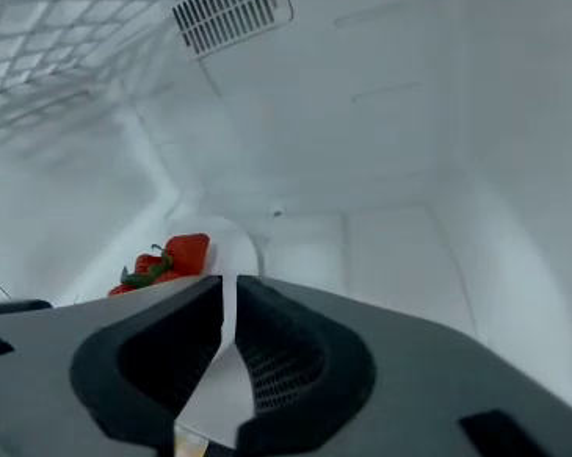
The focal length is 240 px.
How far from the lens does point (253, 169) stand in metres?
0.232

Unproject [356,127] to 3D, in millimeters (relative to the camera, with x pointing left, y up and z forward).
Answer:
(-61, 80, 185)

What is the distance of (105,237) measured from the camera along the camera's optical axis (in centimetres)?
21.8

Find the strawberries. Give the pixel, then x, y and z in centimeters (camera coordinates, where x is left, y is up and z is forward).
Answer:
(168, 257), at (7.7, -2.2, 14.8)

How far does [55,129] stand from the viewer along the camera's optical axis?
0.146 m

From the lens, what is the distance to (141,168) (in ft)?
0.831

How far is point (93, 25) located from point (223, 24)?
0.107 meters

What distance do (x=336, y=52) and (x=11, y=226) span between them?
309 mm

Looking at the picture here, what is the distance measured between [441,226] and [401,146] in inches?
2.83

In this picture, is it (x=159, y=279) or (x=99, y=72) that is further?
(x=99, y=72)

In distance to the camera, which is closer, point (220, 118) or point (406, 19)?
point (406, 19)

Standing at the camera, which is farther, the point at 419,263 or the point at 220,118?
the point at 220,118

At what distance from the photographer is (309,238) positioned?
18.9 centimetres

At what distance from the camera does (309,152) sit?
20.8 cm

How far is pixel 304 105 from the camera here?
180 mm

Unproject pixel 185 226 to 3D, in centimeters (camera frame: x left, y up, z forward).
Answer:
(10.2, -0.1, 23.1)

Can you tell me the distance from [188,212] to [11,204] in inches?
7.13

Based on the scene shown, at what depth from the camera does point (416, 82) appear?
0.153 m
